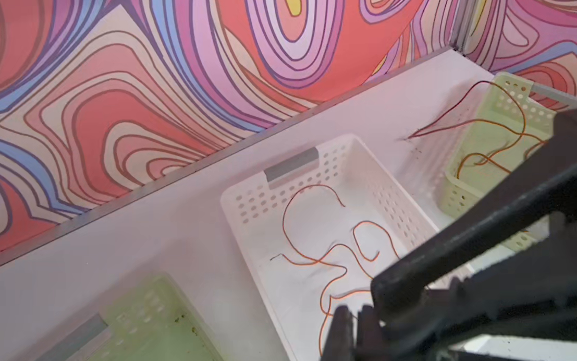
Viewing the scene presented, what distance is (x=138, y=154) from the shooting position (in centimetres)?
59.2

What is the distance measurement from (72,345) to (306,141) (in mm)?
394

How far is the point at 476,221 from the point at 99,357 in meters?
0.431

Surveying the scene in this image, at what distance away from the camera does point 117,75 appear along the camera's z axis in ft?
1.649

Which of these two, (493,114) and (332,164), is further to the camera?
(493,114)

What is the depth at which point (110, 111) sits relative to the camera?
1.740ft

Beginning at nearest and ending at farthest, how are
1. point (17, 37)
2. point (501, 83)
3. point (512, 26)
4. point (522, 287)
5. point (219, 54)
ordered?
1. point (522, 287)
2. point (17, 37)
3. point (219, 54)
4. point (501, 83)
5. point (512, 26)

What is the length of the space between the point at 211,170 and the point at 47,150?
0.210m

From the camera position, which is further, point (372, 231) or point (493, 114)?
point (493, 114)

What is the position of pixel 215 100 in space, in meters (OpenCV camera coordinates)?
(-0.115, -0.127, 0.597)

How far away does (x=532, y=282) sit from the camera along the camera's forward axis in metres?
0.074

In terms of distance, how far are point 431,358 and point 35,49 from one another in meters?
0.512

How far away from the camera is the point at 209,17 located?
50.8cm

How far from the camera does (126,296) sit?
407mm

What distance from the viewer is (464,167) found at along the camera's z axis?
0.554 metres

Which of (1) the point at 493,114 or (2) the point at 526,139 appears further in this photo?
(1) the point at 493,114

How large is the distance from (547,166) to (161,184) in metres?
0.599

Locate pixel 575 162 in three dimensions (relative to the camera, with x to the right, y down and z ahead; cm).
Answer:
(8.1, -0.4, 8.6)

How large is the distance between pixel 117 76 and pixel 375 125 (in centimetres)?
41.6

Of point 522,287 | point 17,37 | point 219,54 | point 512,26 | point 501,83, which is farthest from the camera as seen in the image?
point 512,26

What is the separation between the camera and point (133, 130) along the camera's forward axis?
56.2 centimetres

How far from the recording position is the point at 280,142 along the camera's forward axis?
0.639 metres

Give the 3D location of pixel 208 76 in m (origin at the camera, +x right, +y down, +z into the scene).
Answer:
(-0.121, -0.155, 0.565)
